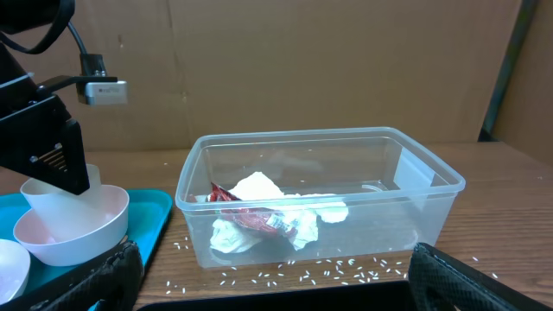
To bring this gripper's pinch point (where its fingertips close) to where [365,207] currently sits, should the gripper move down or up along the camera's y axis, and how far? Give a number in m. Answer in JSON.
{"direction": "down", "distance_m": 0.023}

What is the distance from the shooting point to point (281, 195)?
0.443 metres

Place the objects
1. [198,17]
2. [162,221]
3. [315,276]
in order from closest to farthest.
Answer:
[315,276], [162,221], [198,17]

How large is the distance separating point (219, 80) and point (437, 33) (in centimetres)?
44.7

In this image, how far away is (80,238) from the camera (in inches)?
11.68

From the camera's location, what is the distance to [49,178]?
0.267 metres

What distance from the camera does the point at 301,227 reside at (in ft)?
1.010

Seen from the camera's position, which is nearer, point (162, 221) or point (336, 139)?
point (162, 221)

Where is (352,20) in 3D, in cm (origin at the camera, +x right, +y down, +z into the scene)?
(14.9, -25.6, 53.3)

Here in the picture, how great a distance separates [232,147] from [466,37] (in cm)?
51.7

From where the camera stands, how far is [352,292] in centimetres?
25.8

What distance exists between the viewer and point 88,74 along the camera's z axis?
0.302m

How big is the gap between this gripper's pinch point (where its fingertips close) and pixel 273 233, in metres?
0.220

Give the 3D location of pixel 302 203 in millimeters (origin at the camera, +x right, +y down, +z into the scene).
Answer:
(29, 50, 284)

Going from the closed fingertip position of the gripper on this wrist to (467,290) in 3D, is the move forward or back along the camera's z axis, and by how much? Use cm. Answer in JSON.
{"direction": "back", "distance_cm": 2.8}

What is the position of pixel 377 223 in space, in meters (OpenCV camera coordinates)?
(0.116, 0.078, 0.315)

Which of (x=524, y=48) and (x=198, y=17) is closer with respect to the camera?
(x=198, y=17)

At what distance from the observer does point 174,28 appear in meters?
0.527

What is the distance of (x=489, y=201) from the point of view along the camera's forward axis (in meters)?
0.441

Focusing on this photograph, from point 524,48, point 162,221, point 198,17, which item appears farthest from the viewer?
point 524,48

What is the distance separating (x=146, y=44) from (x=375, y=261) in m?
0.540

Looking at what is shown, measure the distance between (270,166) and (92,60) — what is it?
0.277 m

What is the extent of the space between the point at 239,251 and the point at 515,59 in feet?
2.345

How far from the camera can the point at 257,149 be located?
1.457ft

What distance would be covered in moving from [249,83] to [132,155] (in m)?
0.302

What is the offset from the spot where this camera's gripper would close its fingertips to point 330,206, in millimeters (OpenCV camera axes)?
(59, 19, 196)

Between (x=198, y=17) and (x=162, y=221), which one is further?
(x=198, y=17)
